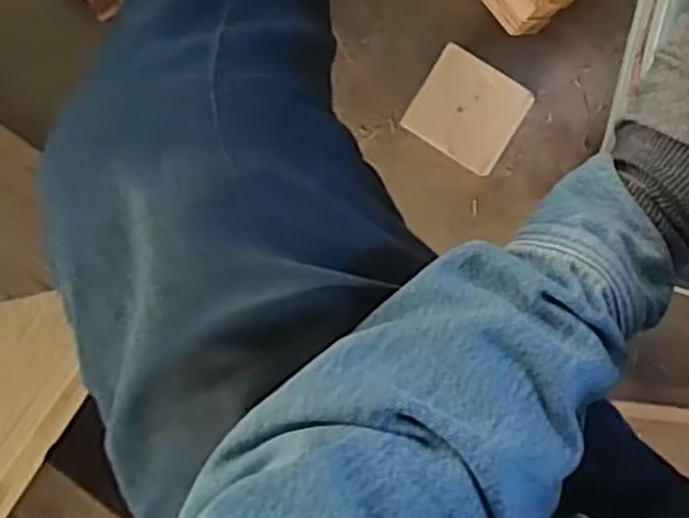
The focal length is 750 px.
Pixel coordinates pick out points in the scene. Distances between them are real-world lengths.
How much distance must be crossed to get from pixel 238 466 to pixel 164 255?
0.309ft

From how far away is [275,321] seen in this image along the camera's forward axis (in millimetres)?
359

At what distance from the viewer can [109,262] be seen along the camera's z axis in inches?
14.66

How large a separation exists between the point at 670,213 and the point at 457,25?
0.50 metres

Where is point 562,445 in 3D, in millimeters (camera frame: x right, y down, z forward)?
(95, 80, 325)

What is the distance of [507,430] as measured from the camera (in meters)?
0.31

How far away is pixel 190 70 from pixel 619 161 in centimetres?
23.7

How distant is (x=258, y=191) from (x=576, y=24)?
1.712 ft

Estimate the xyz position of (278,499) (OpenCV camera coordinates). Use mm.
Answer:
(-19, 81, 287)

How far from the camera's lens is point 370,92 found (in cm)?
82.3

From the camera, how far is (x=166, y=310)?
14.03 inches

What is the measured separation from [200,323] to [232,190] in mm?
60

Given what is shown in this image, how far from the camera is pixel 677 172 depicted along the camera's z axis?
353mm

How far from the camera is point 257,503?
287 millimetres

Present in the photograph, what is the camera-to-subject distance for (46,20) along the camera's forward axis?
3.507 ft

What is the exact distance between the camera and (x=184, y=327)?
35.9 centimetres

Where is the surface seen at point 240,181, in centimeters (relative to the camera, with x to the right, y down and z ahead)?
(-4.5, -3.8, 36.2)
